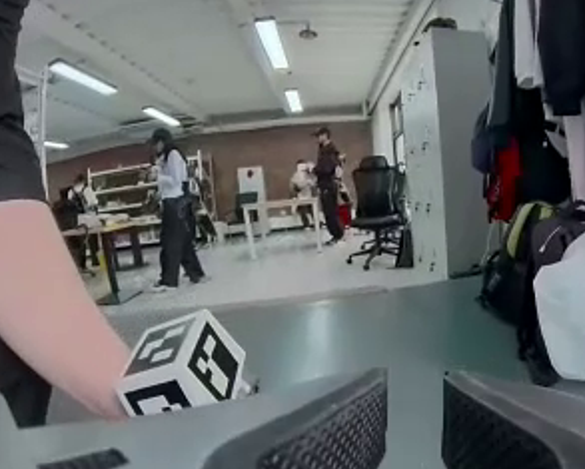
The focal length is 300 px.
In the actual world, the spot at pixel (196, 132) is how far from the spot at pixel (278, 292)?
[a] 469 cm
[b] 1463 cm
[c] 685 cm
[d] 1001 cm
a
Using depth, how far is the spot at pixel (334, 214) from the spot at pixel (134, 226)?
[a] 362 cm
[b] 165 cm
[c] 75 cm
a
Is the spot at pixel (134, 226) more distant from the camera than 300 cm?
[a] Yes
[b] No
a
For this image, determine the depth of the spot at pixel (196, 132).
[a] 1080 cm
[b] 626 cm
b
